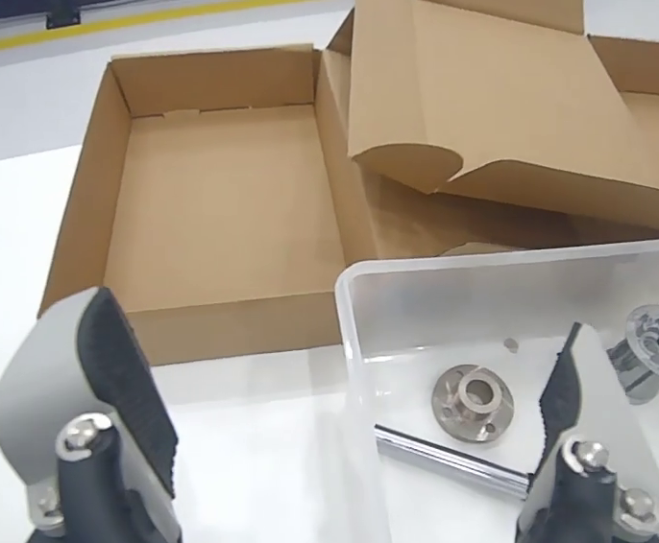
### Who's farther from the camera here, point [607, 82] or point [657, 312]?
Point [607, 82].

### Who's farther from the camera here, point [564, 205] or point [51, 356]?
Point [564, 205].

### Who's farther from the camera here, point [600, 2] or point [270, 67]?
Point [600, 2].

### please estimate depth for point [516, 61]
45.8 cm.

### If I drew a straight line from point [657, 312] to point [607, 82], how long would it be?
26.1 cm.

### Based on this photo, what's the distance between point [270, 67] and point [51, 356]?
47.9 cm.

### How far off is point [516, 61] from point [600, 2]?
212.4 cm.

